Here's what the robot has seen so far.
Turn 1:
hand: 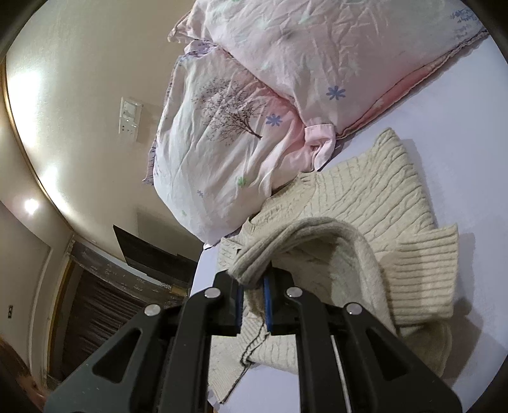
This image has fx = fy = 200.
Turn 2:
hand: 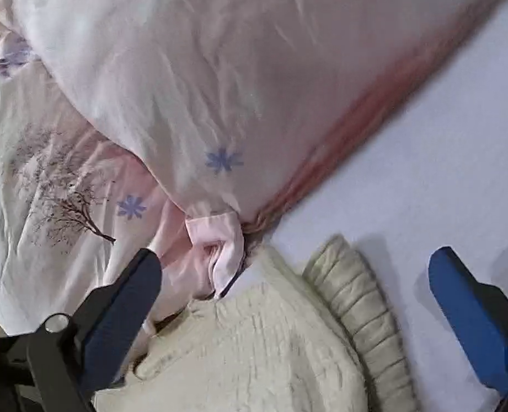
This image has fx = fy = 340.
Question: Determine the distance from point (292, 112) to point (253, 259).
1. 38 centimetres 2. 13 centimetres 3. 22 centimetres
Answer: 2

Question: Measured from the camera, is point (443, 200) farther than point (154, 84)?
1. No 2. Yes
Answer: 1

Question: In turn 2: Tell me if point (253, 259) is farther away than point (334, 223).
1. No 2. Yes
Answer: 2

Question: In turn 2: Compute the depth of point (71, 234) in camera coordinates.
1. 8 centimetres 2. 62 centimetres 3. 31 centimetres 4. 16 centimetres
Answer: 3

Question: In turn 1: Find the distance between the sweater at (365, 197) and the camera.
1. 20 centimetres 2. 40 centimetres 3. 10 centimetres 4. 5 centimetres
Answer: 1

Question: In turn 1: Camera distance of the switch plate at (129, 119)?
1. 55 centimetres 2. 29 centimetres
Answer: 1

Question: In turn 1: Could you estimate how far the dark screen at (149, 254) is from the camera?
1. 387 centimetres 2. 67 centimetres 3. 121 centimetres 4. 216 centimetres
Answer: 3

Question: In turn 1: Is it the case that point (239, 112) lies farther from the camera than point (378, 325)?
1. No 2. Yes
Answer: 2

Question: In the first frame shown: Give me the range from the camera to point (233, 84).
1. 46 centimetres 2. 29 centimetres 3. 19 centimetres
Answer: 2

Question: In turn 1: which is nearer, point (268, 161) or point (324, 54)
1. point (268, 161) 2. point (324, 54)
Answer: 2

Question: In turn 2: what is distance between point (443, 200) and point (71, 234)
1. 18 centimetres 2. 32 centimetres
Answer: 2

